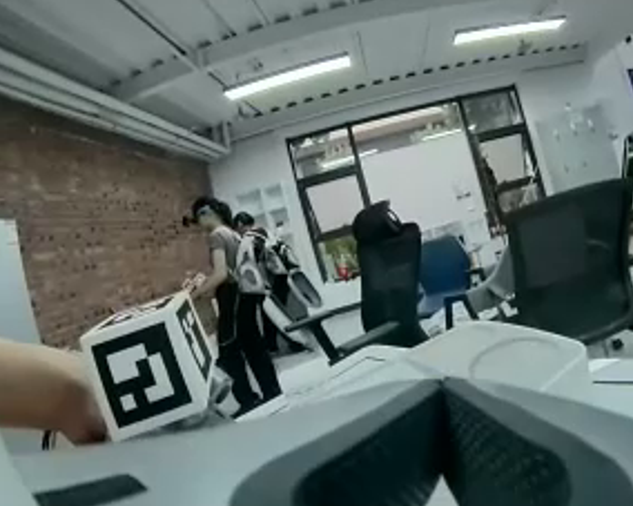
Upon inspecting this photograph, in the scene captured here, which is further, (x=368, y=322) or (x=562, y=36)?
(x=562, y=36)

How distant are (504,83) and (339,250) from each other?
299.7 cm

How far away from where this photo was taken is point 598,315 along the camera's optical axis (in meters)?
0.92

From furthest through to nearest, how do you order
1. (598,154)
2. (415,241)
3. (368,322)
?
(598,154)
(368,322)
(415,241)

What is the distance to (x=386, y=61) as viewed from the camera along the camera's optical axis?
344.2cm

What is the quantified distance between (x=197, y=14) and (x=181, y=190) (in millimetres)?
2220

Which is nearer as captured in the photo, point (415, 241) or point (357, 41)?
point (415, 241)

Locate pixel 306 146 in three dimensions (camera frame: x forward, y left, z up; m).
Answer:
(4.168, 0.164, 1.309)

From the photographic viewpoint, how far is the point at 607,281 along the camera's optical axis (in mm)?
902

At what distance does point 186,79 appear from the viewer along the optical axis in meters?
2.93

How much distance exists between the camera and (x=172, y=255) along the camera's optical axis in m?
3.81

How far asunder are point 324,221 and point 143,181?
80.52 inches

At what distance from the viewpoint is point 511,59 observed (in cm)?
334.9

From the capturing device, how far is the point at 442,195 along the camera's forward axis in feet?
12.50

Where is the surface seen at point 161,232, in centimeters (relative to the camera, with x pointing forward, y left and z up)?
(371.8, 165.1, 18.4)

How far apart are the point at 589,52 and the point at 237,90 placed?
4390mm

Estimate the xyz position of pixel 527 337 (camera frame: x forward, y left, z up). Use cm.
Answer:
(31.3, -21.9, -10.0)

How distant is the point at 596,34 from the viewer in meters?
2.69

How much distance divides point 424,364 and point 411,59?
13.114ft

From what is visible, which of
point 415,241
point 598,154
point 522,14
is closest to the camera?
point 415,241

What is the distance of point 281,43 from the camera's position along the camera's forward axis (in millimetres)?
2643

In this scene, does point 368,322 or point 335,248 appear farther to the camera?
point 335,248

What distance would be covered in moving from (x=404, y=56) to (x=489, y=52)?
113.2 centimetres
